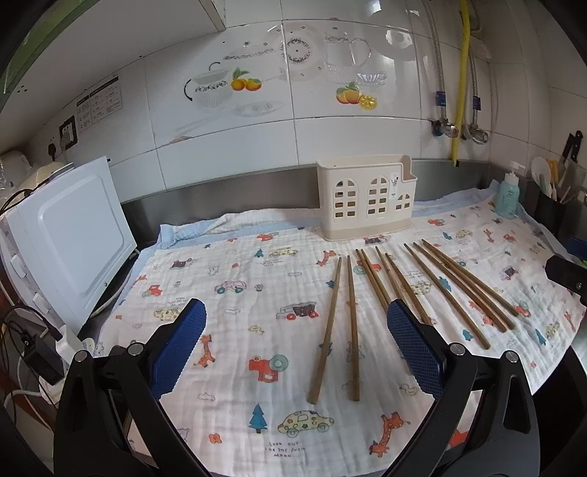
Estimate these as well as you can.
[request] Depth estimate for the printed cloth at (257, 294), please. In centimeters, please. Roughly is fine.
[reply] 32 centimeters
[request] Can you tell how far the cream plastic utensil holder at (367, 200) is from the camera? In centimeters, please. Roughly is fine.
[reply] 38 centimeters
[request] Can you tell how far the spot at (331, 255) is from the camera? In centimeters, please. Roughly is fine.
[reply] 38 centimeters
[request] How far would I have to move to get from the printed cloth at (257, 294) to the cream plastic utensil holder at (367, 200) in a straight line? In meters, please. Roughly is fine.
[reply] 0.24 meters
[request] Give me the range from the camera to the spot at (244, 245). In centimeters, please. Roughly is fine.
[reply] 44 centimeters
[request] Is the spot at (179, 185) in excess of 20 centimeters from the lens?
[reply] Yes
